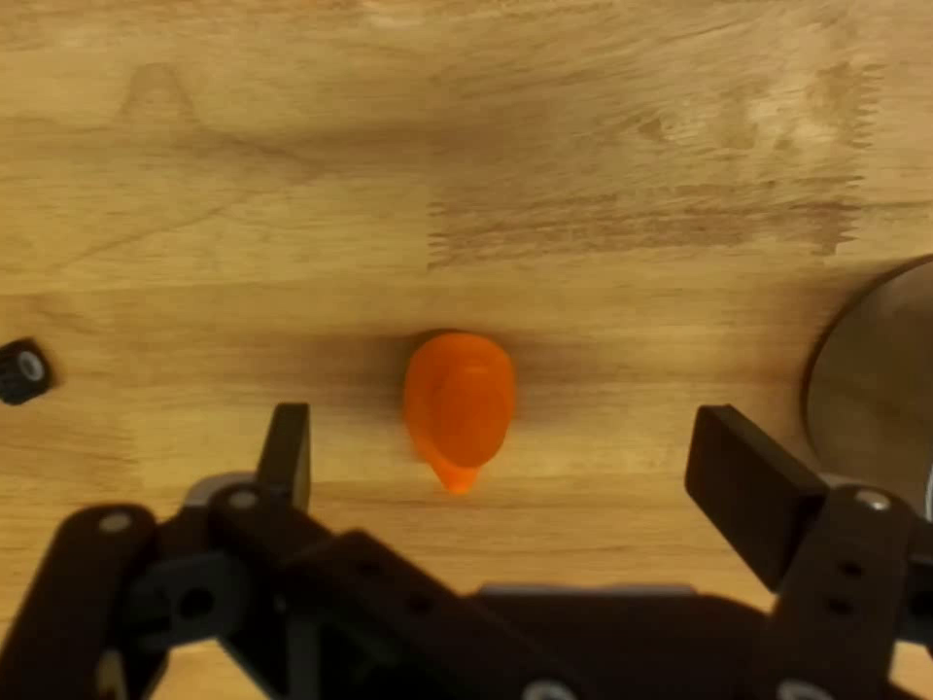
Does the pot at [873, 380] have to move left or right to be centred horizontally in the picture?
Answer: left
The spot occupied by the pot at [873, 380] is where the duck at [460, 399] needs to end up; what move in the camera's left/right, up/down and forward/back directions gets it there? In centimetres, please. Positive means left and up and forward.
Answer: (-12.1, +0.6, -1.3)
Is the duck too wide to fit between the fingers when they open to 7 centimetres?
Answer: No
